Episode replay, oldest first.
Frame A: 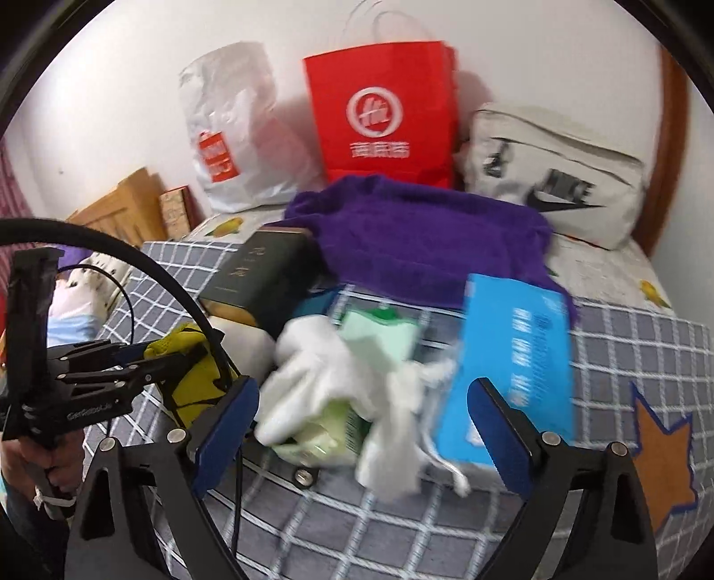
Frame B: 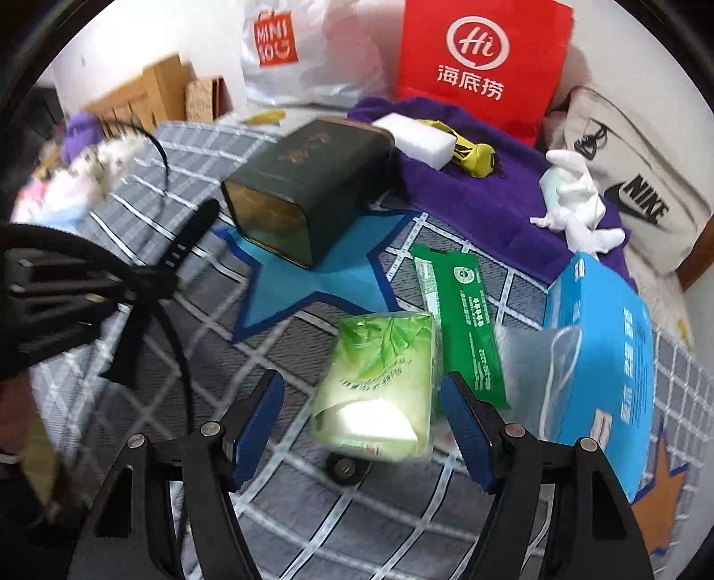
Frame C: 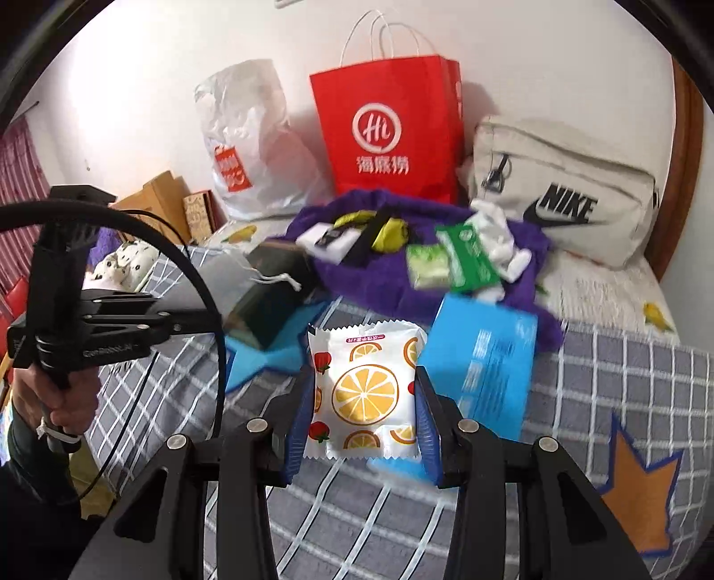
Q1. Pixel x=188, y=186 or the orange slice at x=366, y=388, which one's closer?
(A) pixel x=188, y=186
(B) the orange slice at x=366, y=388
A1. (B) the orange slice at x=366, y=388

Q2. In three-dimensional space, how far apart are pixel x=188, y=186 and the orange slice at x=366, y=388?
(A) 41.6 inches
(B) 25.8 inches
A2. (A) 41.6 inches

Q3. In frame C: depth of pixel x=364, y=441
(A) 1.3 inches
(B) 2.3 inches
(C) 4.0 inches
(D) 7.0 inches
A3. (C) 4.0 inches

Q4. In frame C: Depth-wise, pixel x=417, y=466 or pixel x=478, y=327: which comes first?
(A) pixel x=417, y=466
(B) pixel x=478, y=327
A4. (A) pixel x=417, y=466

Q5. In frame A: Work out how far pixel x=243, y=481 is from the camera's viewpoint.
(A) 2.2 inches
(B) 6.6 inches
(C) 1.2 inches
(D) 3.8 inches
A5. (B) 6.6 inches

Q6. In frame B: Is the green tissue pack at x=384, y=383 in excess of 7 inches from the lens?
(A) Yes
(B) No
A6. (B) No

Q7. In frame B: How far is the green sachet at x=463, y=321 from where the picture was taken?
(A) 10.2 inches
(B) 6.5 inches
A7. (B) 6.5 inches

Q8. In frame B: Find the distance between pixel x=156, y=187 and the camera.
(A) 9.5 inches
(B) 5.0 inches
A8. (A) 9.5 inches

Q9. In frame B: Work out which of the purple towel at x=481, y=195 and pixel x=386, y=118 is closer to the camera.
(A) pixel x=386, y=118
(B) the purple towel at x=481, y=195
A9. (B) the purple towel at x=481, y=195

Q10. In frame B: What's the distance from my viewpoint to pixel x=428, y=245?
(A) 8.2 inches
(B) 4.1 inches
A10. (A) 8.2 inches

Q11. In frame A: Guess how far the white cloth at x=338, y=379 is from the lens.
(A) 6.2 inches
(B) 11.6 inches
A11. (A) 6.2 inches

